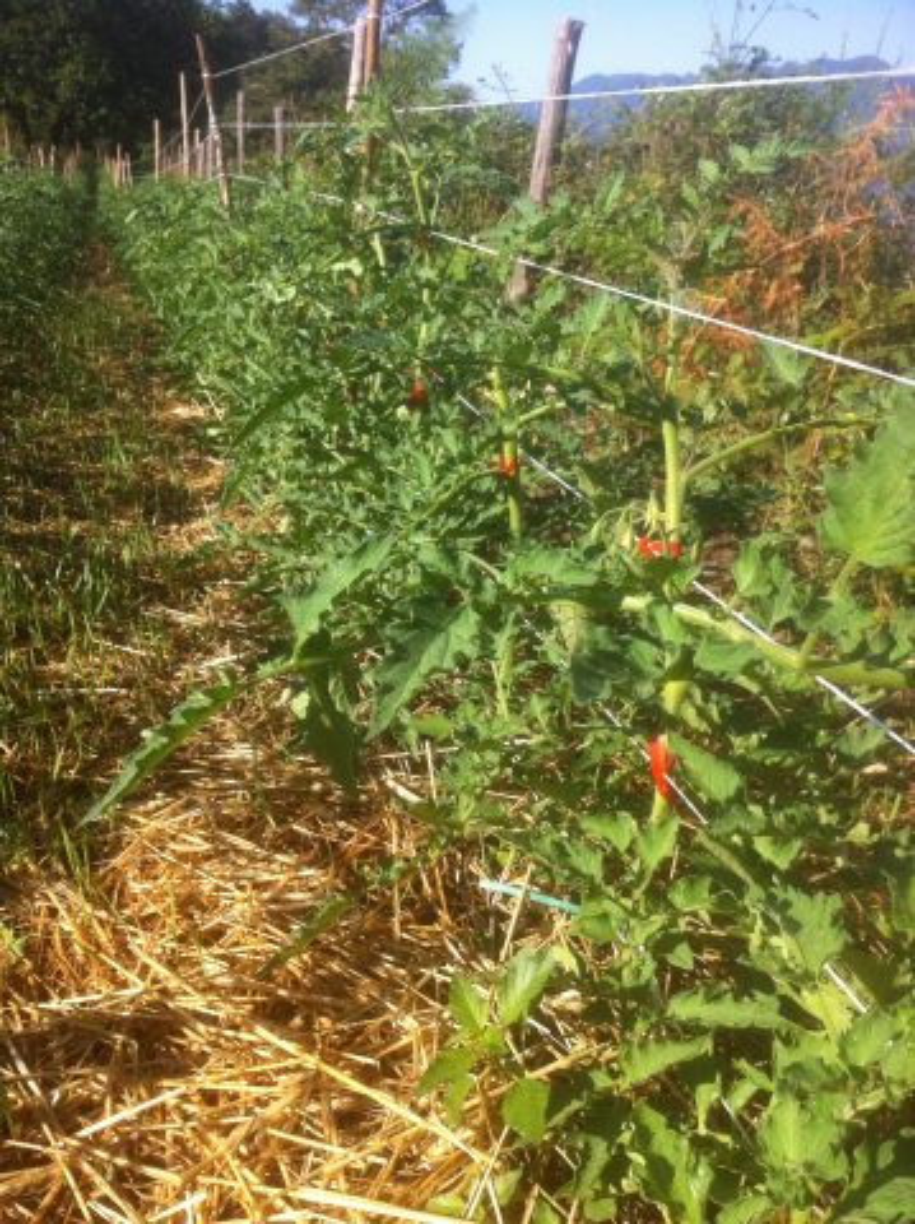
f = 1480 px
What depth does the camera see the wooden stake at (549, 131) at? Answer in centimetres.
The depth is 381.2 centimetres.

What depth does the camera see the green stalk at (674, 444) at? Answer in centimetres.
The depth is 165.8 centimetres.

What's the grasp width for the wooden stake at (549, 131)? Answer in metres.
Approximately 0.069 metres.

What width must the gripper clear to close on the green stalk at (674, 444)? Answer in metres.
0.017 metres wide.

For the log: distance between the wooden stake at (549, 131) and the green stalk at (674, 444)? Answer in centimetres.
They're about 239.7 centimetres apart.

